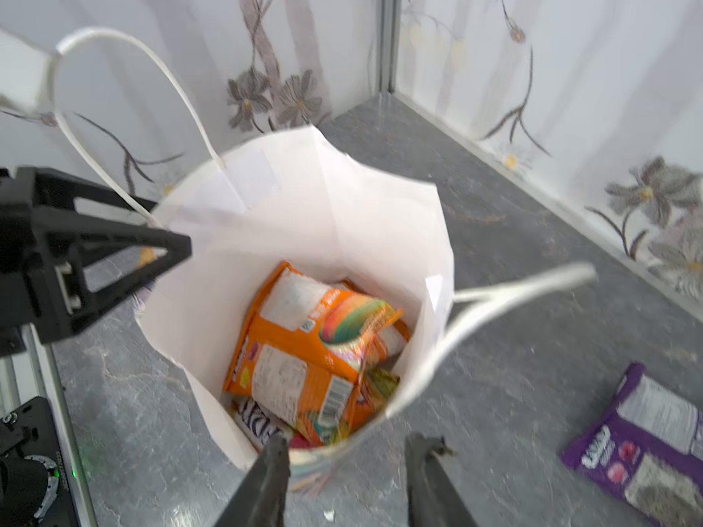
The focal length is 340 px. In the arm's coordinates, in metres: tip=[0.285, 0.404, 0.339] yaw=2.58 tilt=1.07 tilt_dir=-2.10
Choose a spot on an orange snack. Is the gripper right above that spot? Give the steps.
Orange snack: pixel (307, 352)
Spot straight below the gripper: (361, 496)
Gap right in the image: about -0.038 m
Gap up in the image: about 0.091 m
Image right, in the arm's axes = (cos(yaw), sin(yaw)) = (cos(2.58), sin(2.58)) = (-0.846, 0.533)
Image up, in the arm's axes = (-sin(yaw), cos(yaw)) = (-0.533, -0.846)
Move = gap right * image right + gap up * image up = -0.038 * (-0.846, 0.533) + 0.091 * (-0.533, -0.846) = (-0.016, -0.097) m
New position = tip + move = (0.285, 0.404) + (-0.016, -0.097) = (0.269, 0.307) m
Distance to move = sqrt((-0.016)^2 + (-0.097)^2) = 0.098 m
Lined up (within 0.02 m)? 0.098 >= 0.02, so no
